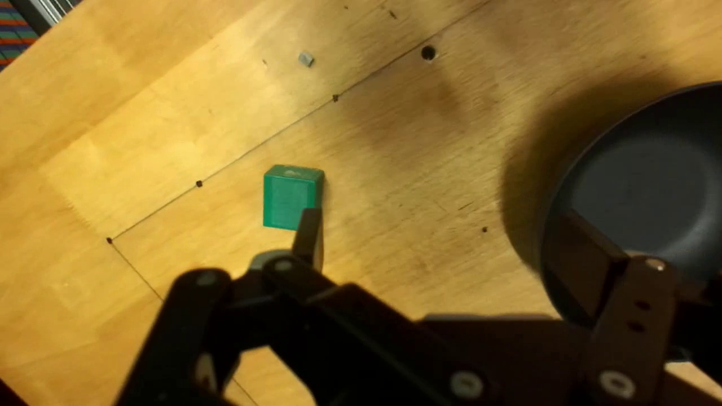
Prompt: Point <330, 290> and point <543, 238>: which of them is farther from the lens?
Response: point <543, 238>

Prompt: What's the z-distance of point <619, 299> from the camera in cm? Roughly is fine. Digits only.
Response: 9

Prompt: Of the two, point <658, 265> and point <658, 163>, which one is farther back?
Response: point <658, 163>

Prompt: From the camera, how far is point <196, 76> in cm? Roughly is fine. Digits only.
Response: 29

